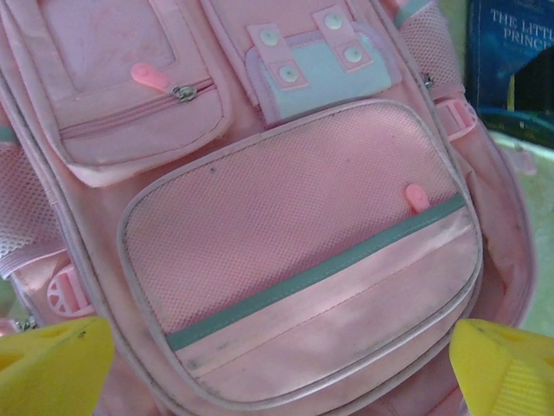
How much distance separates the camera from the spot at (392, 91)? (in metres) Answer in JSON.
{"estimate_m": 0.268}
How much distance separates the camera from the spot at (329, 185)? (in metres) Answer in JSON.
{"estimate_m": 0.216}
How much distance separates the camera from the spot at (141, 107)? (in metres) Answer in JSON.
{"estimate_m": 0.212}
How much distance separates the camera from the spot at (61, 18)? (in metres) Answer in JSON.
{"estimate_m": 0.222}
How much distance separates the camera from the spot at (216, 360)? (in metres) Answer in JSON.
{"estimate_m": 0.187}
